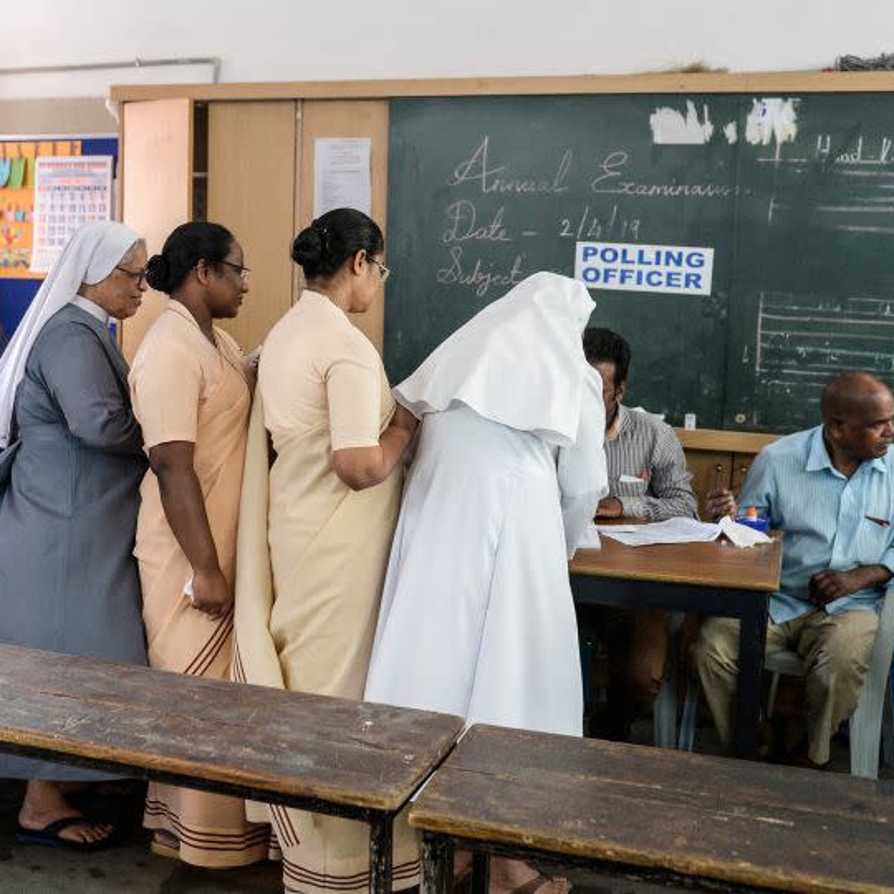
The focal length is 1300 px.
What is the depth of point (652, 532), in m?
3.447
